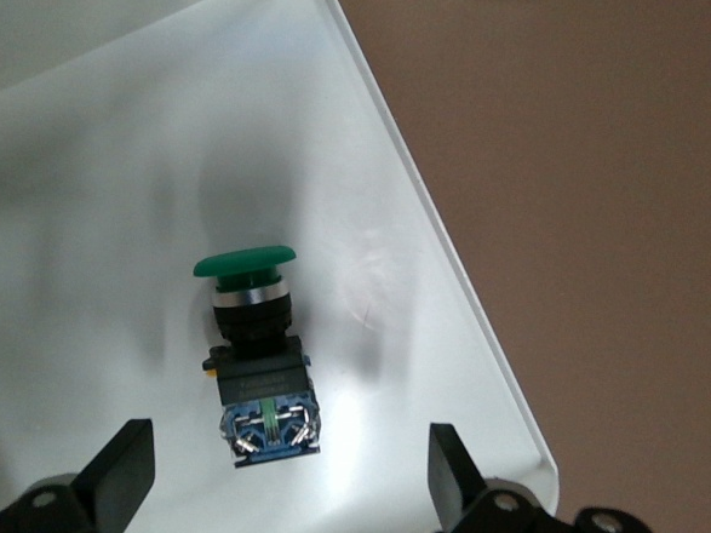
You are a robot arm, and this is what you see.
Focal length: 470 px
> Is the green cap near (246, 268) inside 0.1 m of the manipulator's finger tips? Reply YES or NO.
YES
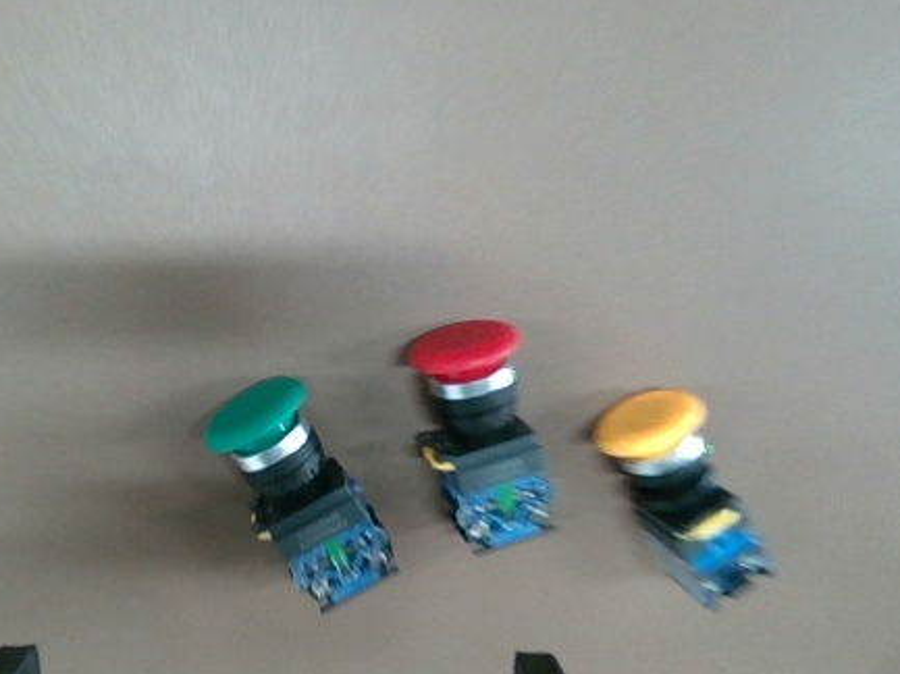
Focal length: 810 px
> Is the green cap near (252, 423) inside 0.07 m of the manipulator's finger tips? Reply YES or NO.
NO
